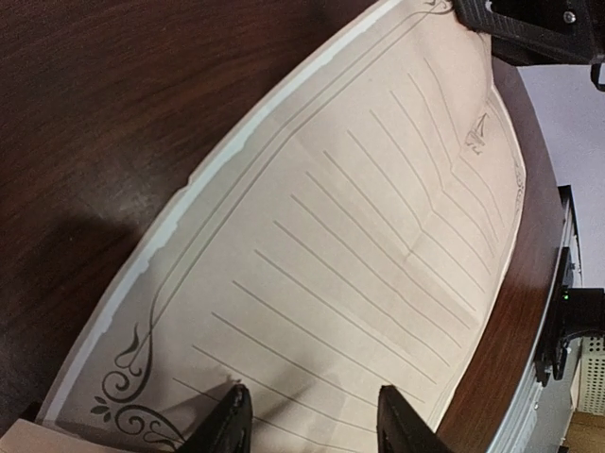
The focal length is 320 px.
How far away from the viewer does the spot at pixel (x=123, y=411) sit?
71 mm
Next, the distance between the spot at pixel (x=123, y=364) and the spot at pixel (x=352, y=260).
87 mm
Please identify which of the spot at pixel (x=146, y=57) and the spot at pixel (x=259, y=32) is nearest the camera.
The spot at pixel (x=146, y=57)
